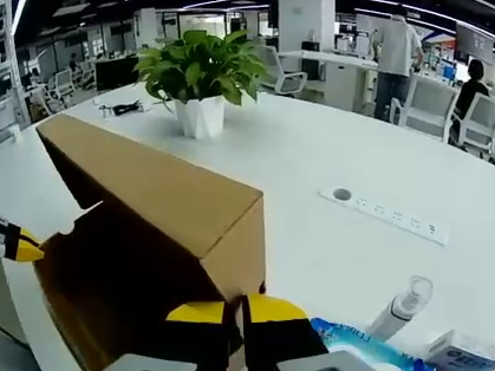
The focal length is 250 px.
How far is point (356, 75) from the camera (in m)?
2.612
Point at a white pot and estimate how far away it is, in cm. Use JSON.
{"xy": [200, 116], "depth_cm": 68.4}
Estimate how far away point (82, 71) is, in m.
5.279
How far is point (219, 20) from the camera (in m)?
5.781
